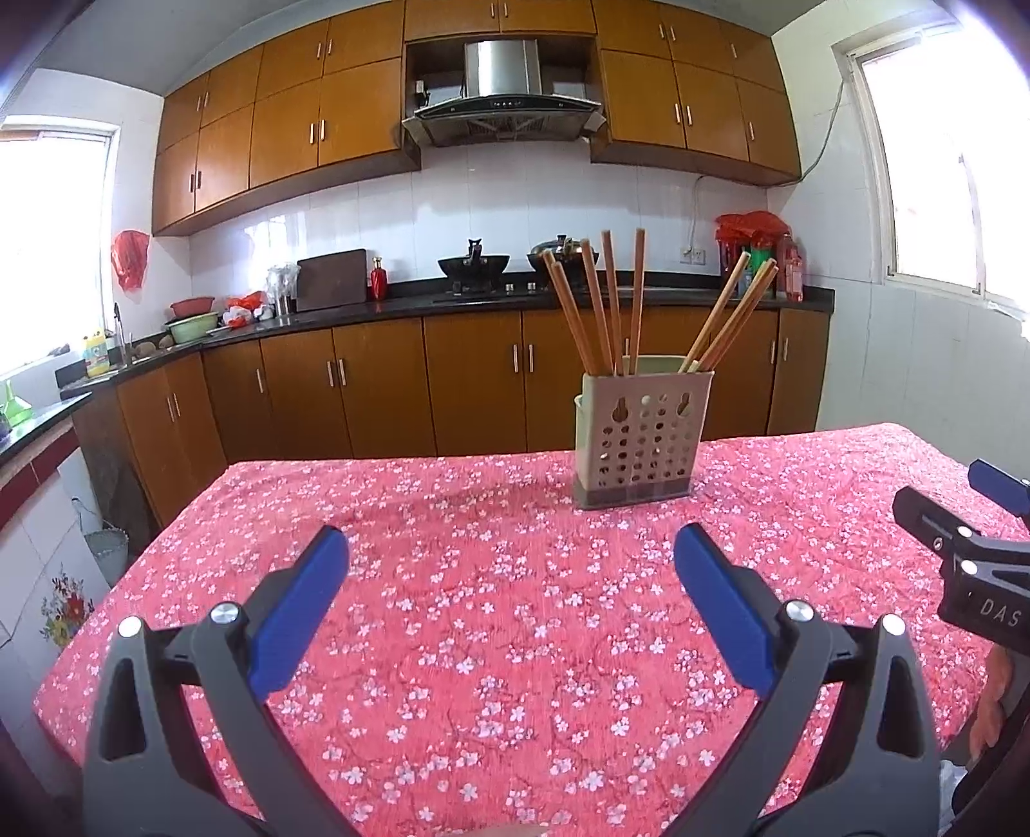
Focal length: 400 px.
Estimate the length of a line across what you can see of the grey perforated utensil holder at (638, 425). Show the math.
Actual span ≈ 15.3 cm
Opposite edges: (642, 502), (644, 356)
Apparent span = √((644 - 642)² + (502 - 356)²) = 146 px
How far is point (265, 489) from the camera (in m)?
0.431
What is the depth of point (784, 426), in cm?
163.5
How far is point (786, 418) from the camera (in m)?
1.618
